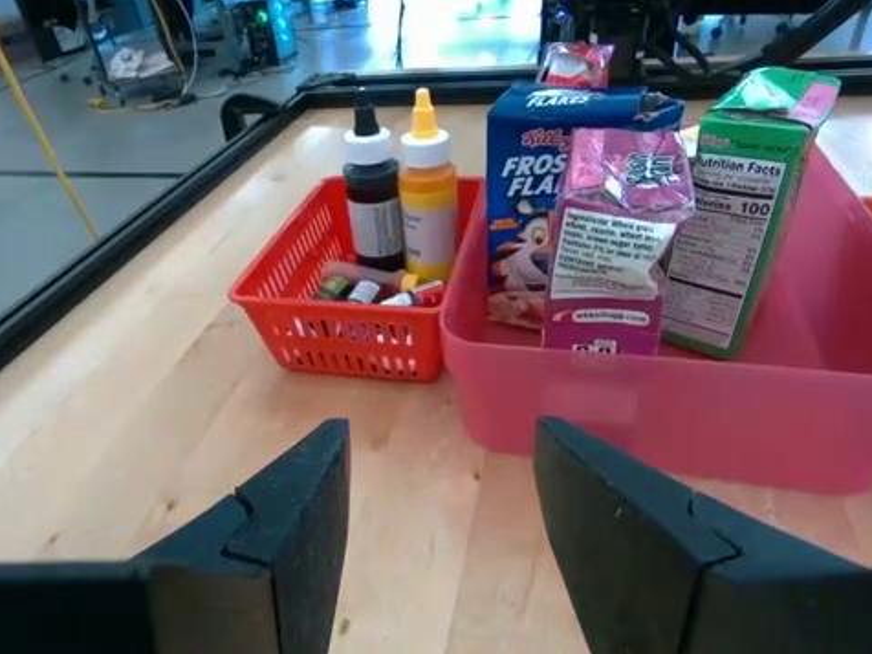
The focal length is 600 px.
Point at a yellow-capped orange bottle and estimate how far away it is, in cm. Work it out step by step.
Pixel: (429, 200)
Endpoints: (428, 90), (428, 279)
Span in pixels = 279 - 90 = 189 px
True span ≈ 10.8 cm
Distance = focal length * true span / span in pixels = 600 * 10.8 / 189 = 34.3 cm
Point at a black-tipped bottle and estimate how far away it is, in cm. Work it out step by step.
Pixel: (372, 165)
Endpoints: (347, 181), (398, 178)
Span in pixels = sqrt((398 - 347)^2 + (181 - 178)^2) = 51 px
True span ≈ 3.0 cm
Distance = focal length * true span / span in pixels = 600 * 3.0 / 51 = 35.3 cm
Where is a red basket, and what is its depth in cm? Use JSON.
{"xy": [325, 336], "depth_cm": 30.0}
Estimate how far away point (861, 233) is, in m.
0.276
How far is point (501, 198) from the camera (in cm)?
29.8
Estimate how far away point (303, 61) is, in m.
4.278
